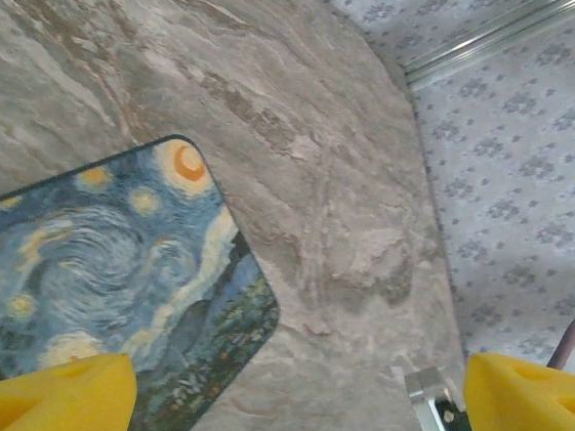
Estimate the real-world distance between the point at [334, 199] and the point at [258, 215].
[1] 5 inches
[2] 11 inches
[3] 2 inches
1
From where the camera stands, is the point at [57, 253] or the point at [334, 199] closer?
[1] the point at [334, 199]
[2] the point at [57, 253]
2
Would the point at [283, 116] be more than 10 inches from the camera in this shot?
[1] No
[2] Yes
2
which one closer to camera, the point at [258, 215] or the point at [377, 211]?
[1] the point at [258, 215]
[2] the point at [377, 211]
1
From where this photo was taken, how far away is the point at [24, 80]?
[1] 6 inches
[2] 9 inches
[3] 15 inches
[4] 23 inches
2
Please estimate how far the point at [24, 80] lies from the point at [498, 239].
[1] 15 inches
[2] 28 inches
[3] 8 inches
2
